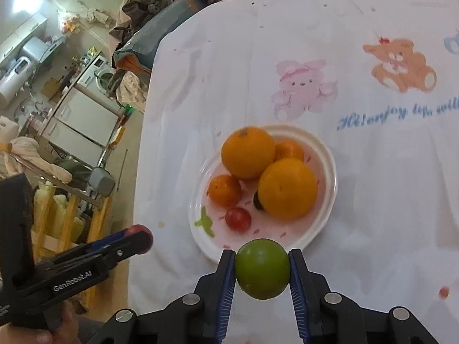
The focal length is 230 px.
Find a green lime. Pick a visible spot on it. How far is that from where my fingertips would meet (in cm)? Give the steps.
Where the fingertips would meet: pixel (264, 261), depth ≈ 12.9 cm
Green lime: pixel (261, 273), depth ≈ 10.7 cm
Ahead = object depth - fingertip depth = 10.7 - 12.9 = -2.2 cm
Right of the fingertips ≈ -0.1 cm
Down from the fingertips ≈ 0.0 cm
Total distance = sqrt(ahead^2 + right^2 + down^2) = sqrt((-2.2)^2 + (-0.1)^2 + 0.0^2) = 2.2 cm
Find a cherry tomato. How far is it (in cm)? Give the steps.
Pixel: (237, 219)
Opposite edges: (225, 213), (250, 226)
Size in the image = sqrt((250 - 225)^2 + (226 - 213)^2) = 28 px
Physical size ≈ 3.5 cm
Distance from the camera = focal length * physical size / size in the image = 230 * 3.5 / 28 = 28.8 cm
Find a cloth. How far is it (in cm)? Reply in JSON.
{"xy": [418, 193], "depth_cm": 19.4}
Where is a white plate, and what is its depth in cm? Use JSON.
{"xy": [322, 159], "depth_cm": 25.5}
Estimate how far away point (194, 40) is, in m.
0.493
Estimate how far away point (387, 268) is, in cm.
18.6
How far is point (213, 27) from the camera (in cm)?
53.0
